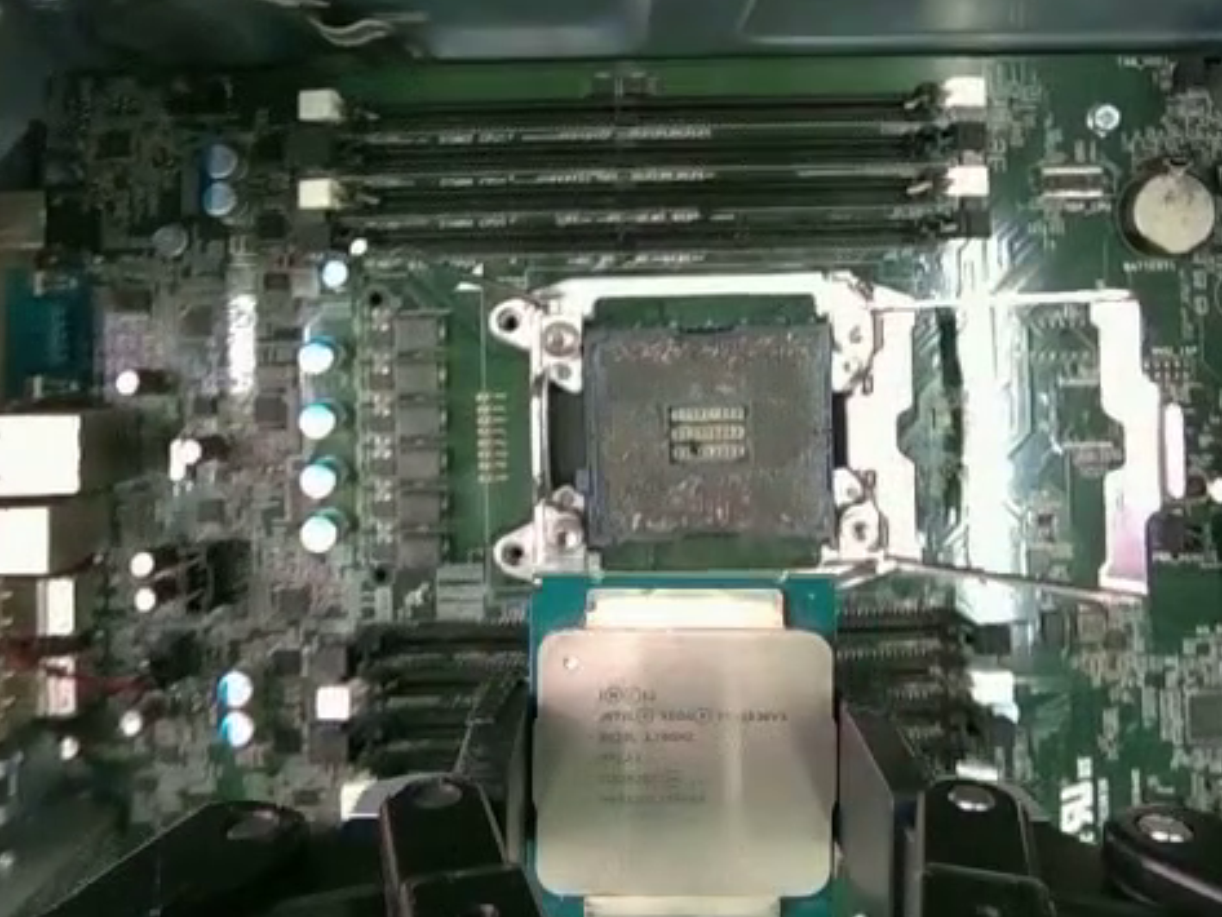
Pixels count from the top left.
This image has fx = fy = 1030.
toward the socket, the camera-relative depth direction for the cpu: farther
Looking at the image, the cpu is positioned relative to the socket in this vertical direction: down.
